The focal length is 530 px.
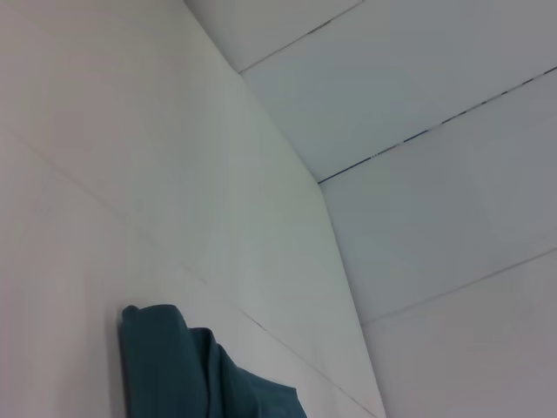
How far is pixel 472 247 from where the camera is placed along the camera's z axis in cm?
102.1

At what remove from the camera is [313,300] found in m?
0.83

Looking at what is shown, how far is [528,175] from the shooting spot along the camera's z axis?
1.03 metres

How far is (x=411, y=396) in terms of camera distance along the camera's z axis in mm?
951

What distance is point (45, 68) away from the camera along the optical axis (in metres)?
0.42

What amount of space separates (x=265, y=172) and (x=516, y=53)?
581 mm

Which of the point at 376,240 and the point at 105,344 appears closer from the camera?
the point at 105,344

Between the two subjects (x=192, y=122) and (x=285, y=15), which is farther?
(x=285, y=15)

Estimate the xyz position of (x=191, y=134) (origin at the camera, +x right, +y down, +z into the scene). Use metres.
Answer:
(-0.100, -0.095, 0.649)

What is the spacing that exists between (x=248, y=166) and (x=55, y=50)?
0.40m

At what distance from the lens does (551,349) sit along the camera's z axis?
2.844ft

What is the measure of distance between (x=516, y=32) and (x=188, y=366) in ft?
3.15

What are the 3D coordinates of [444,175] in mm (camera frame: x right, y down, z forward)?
(361, -78, 1124)

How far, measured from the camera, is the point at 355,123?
3.746ft

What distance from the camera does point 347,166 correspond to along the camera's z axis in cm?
125.1

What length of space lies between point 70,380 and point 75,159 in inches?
6.76

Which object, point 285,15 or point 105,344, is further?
point 285,15
